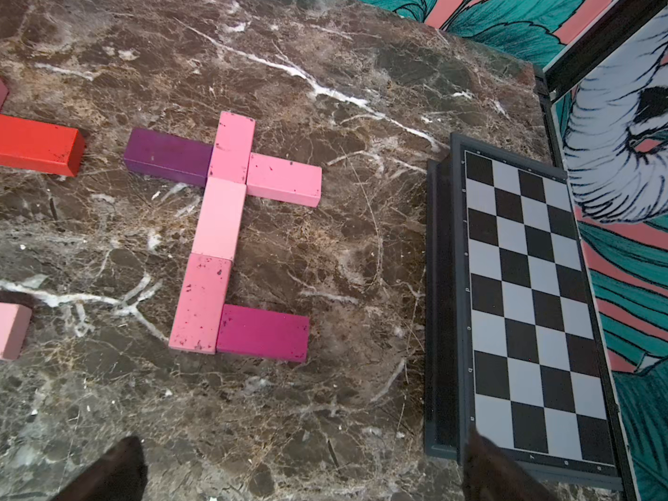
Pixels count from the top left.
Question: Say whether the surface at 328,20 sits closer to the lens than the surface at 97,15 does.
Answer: No

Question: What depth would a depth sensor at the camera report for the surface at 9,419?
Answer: Its depth is about 15.6 cm.

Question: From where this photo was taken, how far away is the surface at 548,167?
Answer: Approximately 33.0 cm.

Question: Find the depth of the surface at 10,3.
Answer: Around 24.5 cm.

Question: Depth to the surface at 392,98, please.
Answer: The surface at 392,98 sits about 35.2 cm away.

